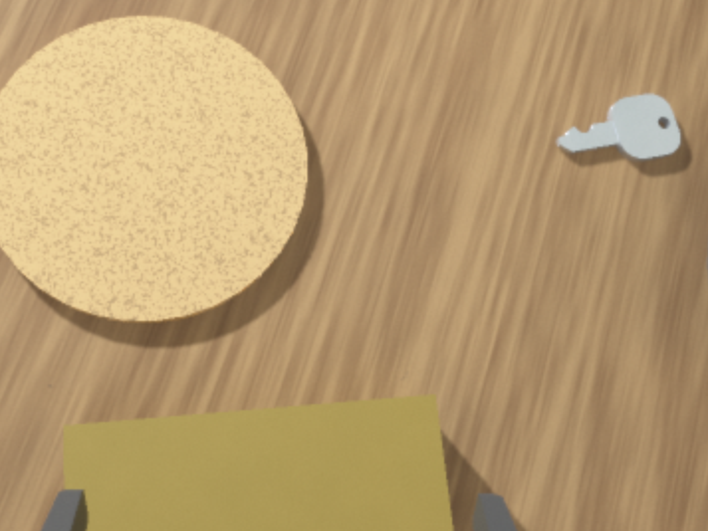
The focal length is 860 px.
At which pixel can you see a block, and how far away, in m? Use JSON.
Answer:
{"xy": [258, 490], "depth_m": 0.206}

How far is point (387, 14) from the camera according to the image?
266mm

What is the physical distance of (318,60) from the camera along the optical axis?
0.26 m

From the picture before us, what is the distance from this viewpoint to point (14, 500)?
0.702 feet

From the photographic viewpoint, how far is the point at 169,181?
0.24 meters

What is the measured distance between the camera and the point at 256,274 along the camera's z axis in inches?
9.24

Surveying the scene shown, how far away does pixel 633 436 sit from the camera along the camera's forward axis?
0.25 meters

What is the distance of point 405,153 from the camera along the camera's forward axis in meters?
0.26

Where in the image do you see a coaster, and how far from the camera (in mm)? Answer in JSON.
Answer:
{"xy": [143, 169], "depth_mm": 236}

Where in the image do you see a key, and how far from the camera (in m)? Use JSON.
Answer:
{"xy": [629, 129], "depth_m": 0.267}

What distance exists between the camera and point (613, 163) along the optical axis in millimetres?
267
